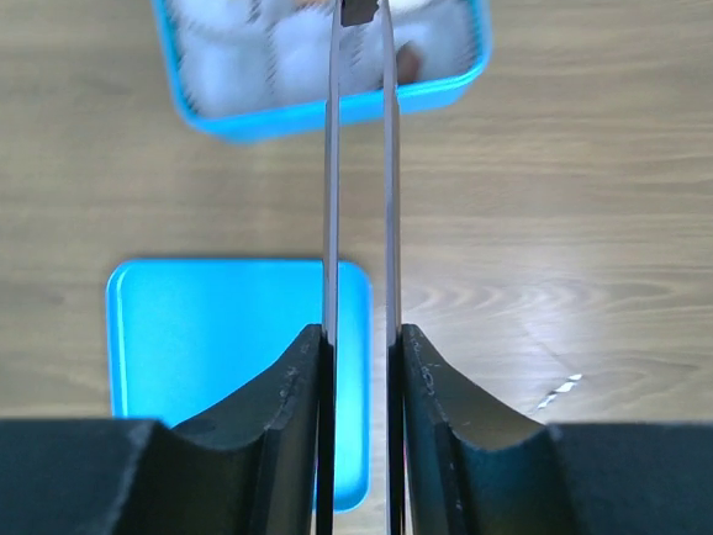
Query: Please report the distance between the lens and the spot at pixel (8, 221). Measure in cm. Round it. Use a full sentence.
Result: The spot at pixel (8, 221) appears at a camera distance of 35 centimeters.
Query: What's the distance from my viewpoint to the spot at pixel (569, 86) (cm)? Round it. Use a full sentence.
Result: The distance from the camera to the spot at pixel (569, 86) is 33 centimeters.
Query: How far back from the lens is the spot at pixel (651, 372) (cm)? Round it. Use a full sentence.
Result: Measured from the camera, the spot at pixel (651, 372) is 35 centimeters away.
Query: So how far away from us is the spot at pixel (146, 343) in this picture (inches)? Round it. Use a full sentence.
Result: From the lens, the spot at pixel (146, 343) is about 14 inches away.
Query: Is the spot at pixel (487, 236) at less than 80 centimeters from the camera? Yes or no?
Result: Yes
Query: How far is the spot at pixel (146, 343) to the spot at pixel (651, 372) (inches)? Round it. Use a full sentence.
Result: The spot at pixel (651, 372) lies at a distance from the spot at pixel (146, 343) of about 15 inches.
